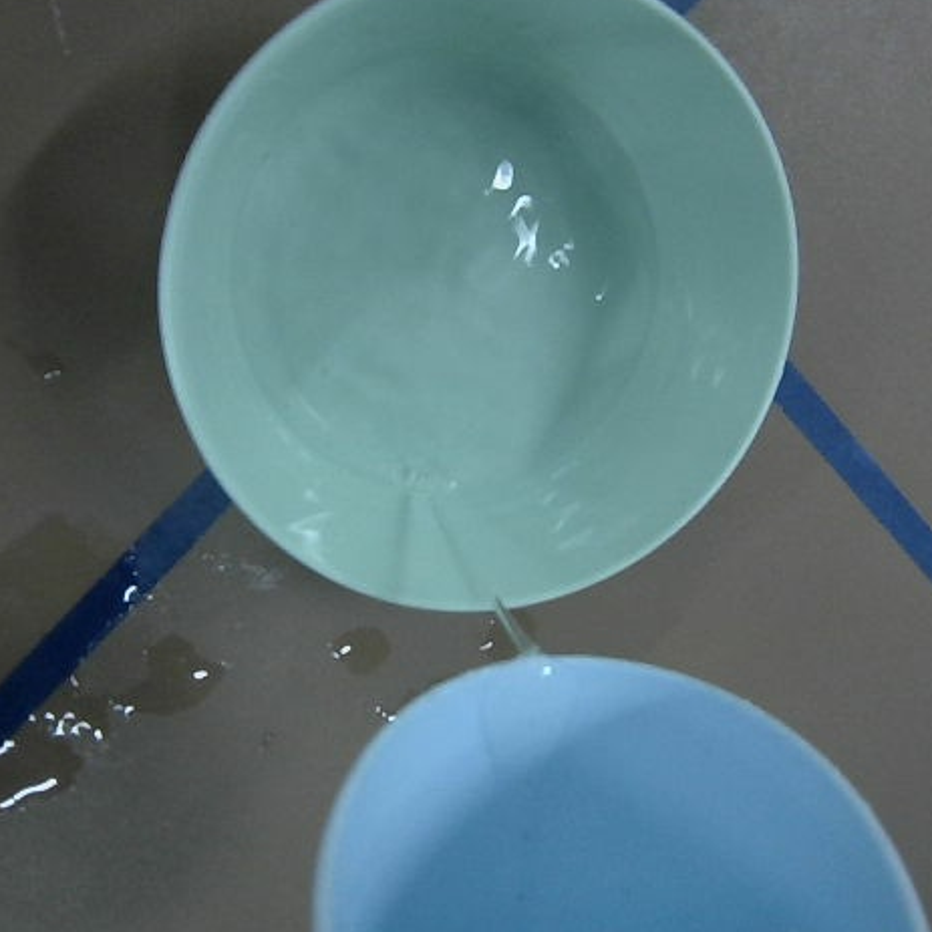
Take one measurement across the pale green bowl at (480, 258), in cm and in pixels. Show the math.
Physical span ~ 12.0 cm
Opposite edges: (160, 297), (794, 297)
Apparent span = 794 - 160 = 634 px
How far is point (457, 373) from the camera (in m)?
0.21
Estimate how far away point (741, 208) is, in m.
0.19
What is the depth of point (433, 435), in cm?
21.5
